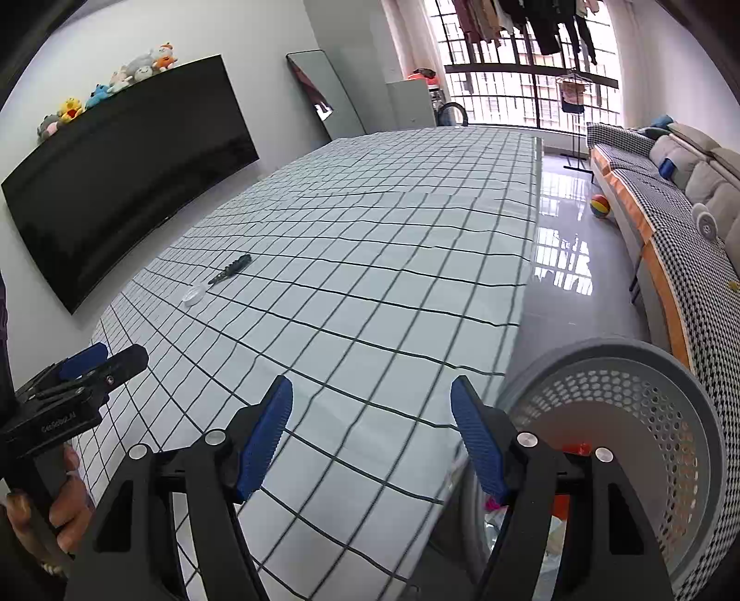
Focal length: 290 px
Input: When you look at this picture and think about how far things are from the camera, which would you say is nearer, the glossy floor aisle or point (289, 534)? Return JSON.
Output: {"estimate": "point (289, 534)"}
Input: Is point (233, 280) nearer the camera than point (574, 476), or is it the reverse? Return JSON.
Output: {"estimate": "point (574, 476)"}
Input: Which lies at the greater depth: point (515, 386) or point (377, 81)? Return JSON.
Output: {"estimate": "point (377, 81)"}
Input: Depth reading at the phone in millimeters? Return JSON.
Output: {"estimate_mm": null}
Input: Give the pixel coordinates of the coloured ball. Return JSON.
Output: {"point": [600, 205]}
